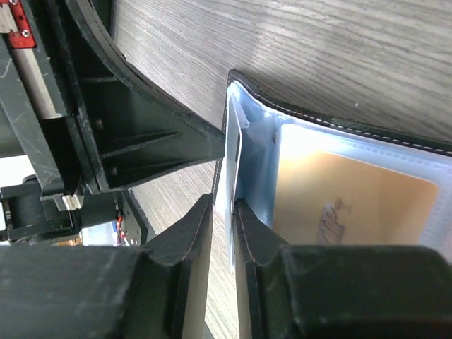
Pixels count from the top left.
Operator: is the robot's hand on the left or right of the card holder @ (325,179) in this shot?
Robot: Left.
Operator: From the yellow card, is the gripper toward the left or right edge of the image?
Robot: Left.
